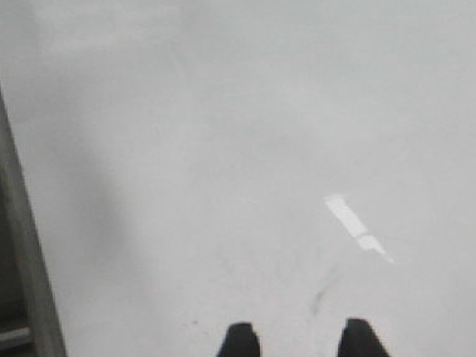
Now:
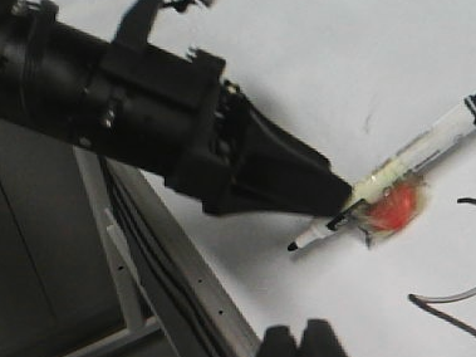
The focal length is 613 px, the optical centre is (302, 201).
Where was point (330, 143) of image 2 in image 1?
[266, 308]
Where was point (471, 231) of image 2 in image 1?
out of view
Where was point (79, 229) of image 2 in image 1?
[1, 216]
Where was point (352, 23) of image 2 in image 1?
[326, 155]
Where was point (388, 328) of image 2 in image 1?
out of view
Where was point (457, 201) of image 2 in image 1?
out of view
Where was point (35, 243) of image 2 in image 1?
out of view
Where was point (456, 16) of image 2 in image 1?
[456, 202]
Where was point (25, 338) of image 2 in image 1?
out of view
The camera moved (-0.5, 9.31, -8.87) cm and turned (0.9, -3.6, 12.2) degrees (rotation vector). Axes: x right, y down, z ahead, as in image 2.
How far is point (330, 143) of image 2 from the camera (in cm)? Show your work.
Same point in image 1: (266, 308)
Lens distortion: small
With the camera's turn undone = (266, 308) rotated by (-0.9, 3.6, -12.2) degrees = (329, 319)
Shift in y = 319 - 143 = 176 px
Pixels from centre = 319 - 201 = 118 px
Depth = (focal length · move down - pixels from centre · move ahead) / shift = (613 · 9.31 - 118 · (-8.87)) / 176 = (5707.03 - (-1046.66)) / 176 = 6753.69 / 176 = 38.4 cm
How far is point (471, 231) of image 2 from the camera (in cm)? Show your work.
Same point in image 1: out of view, so can't triangulate
Depth by eye ≈ 30.9 cm
